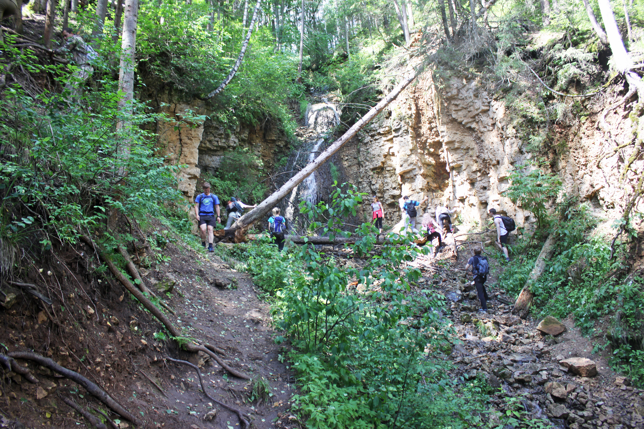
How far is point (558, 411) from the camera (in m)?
4.848
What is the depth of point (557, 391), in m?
5.168
